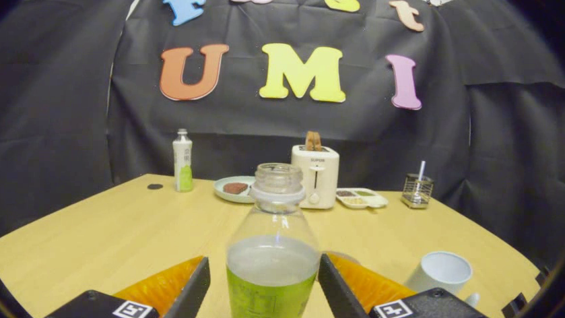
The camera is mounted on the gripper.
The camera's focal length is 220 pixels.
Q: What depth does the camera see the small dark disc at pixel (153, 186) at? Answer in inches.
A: 25.8 inches.
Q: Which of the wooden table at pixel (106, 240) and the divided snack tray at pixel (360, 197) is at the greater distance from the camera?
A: The divided snack tray.
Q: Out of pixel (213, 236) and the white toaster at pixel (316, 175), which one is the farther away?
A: The white toaster at pixel (316, 175).
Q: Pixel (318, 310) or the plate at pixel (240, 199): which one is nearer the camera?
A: Pixel (318, 310).
